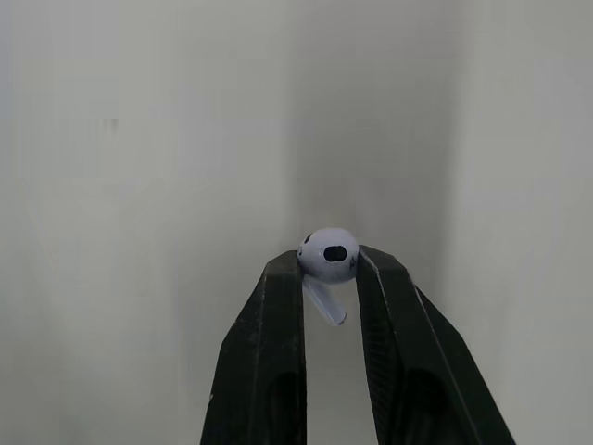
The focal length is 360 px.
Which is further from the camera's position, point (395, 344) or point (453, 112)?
point (453, 112)

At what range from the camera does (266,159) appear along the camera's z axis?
4.44 inches

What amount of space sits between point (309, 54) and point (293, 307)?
74 millimetres

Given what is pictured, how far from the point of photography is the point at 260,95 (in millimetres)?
108

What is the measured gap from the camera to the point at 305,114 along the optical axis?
0.361 ft

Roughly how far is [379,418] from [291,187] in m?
0.069

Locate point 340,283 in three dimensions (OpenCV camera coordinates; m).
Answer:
(0.012, 0.015, 0.095)

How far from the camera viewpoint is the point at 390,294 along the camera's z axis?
0.071 m

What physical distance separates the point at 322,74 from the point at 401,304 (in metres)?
0.072

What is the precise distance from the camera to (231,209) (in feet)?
0.381

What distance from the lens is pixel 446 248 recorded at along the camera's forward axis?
4.87 inches

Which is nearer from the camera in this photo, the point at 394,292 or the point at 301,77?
the point at 394,292

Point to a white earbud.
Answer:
(329, 256)

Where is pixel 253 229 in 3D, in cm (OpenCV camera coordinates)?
(-1.4, 0.2, 11.8)

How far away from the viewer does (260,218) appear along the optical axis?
0.117m

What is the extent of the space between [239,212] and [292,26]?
57mm

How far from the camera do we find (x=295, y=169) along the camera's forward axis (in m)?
0.114
